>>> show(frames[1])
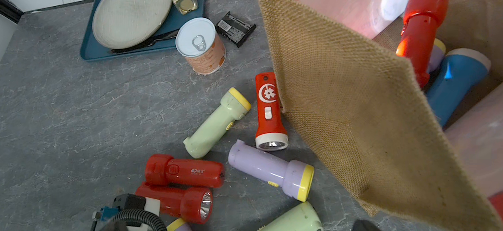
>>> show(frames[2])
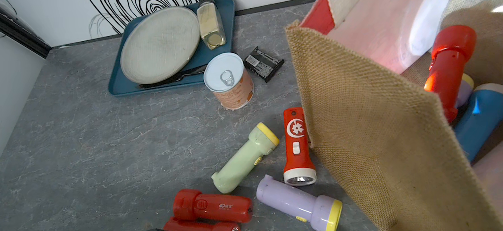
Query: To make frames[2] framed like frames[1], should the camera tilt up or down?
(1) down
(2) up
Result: 1
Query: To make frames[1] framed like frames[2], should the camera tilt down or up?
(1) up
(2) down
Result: 1
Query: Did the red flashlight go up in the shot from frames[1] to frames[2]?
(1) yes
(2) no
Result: 2
